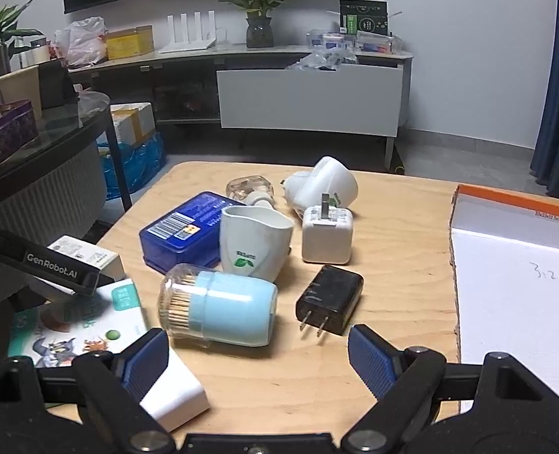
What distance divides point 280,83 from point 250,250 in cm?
94.5

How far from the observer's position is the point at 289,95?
108.7cm

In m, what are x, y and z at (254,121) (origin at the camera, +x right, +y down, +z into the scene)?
(-0.076, -0.335, 1.154)

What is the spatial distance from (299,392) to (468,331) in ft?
0.413

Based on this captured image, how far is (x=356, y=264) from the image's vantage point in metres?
0.294

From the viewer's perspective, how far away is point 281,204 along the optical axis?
374mm

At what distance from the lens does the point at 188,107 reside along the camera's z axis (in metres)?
1.328

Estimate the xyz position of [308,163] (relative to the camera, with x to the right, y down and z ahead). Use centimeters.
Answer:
(10.6, -22.7, 132.7)

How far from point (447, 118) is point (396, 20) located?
475 millimetres

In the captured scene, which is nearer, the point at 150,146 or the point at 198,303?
the point at 198,303

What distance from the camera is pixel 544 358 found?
0.624 ft

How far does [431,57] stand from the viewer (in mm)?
1328

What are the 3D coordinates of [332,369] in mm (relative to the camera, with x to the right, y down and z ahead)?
(31, 82, 203)

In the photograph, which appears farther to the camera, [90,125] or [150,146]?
[150,146]

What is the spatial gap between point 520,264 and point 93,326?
1.103ft

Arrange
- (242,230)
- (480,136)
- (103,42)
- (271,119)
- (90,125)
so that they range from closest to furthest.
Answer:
(242,230) → (90,125) → (271,119) → (103,42) → (480,136)

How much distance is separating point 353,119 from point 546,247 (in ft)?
2.861

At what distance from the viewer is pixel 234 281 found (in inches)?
8.06

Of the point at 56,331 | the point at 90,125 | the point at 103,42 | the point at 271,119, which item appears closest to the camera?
the point at 56,331

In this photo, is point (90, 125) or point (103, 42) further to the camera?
point (103, 42)

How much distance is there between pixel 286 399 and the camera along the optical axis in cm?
18.6

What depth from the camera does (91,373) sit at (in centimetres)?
7.4

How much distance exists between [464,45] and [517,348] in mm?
1471
